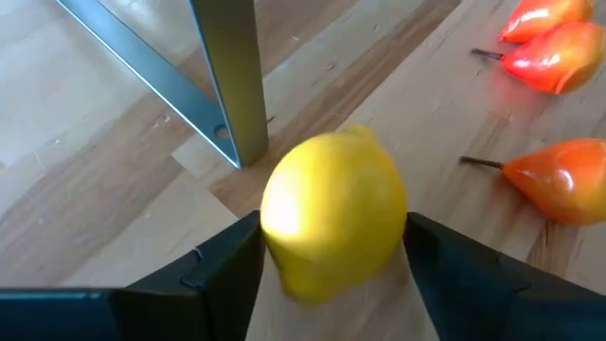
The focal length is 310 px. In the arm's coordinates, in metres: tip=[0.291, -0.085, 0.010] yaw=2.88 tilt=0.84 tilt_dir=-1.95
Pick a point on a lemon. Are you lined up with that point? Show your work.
Lemon: pixel (333, 213)
Going straight down, the gripper lands at: (333, 226)
Offset right in the picture ≈ -0.007 m
Offset up in the picture ≈ -0.007 m, ignoring height (the point only appears above the landing spot because of the viewpoint)
Picture right, in the arm's axes = (cos(yaw), sin(yaw)) = (cos(2.88), sin(2.88)) = (-0.966, 0.259)
Picture up, in the arm's axes = (-sin(yaw), cos(yaw)) = (-0.259, -0.966)
Move = offset right × picture right + offset up × picture up = -0.007 × (-0.966, 0.259) + (-0.007) × (-0.259, -0.966) = (0.009, 0.005) m
New position = tip + move = (0.291, -0.085) + (0.009, 0.005) = (0.300, -0.080) m
Distance to move = √(0.009² + 0.005²) = 0.010 m
Lined up (within 0.02 m)? 0.010 < 0.02, so yes
